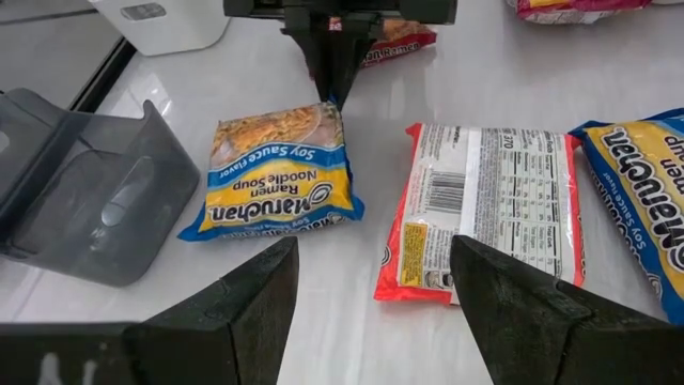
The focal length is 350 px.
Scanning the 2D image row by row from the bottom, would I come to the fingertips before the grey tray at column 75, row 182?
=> yes
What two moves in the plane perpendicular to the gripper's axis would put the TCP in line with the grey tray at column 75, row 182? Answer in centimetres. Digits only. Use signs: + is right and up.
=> [-29.2, -5.3]
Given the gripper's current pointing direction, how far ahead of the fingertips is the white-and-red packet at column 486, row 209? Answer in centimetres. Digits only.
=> 10.2
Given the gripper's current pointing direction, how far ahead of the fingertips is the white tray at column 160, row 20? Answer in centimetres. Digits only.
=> 35.8
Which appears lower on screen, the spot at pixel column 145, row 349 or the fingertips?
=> the spot at pixel column 145, row 349
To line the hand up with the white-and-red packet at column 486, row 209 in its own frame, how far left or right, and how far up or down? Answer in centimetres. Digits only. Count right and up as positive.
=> [7.8, -2.5]
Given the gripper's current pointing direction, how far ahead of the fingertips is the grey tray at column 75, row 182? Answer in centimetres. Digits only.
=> 24.4
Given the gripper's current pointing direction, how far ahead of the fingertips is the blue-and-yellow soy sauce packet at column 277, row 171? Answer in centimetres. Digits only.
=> 16.1
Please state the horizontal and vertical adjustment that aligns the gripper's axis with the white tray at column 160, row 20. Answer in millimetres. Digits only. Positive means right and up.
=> [-230, 112]
